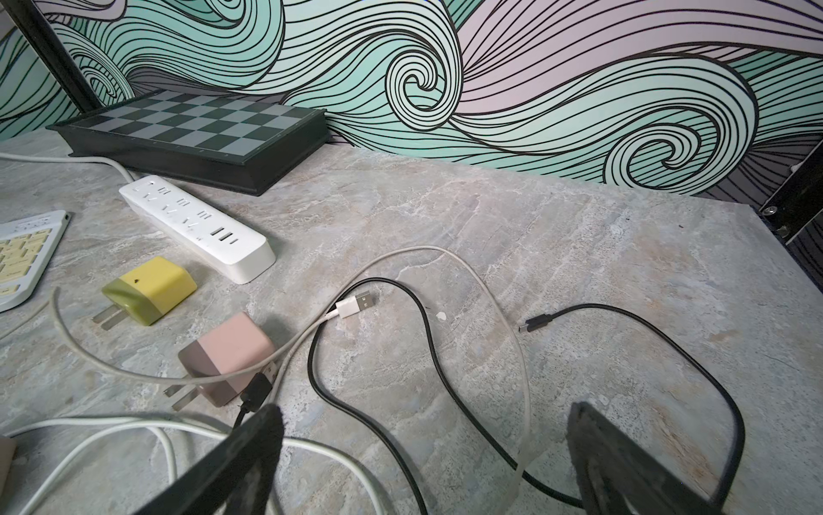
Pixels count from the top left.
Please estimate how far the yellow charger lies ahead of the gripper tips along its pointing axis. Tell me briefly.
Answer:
13 cm.
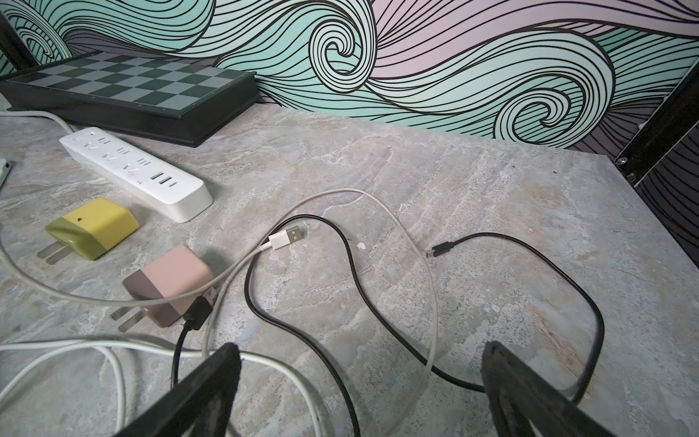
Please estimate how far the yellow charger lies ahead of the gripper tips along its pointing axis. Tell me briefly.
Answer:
12 cm.
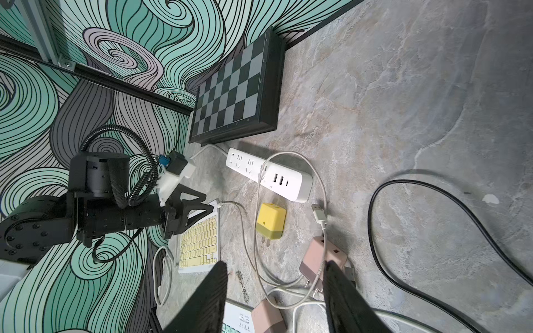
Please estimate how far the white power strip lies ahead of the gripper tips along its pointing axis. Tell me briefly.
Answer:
17 cm.
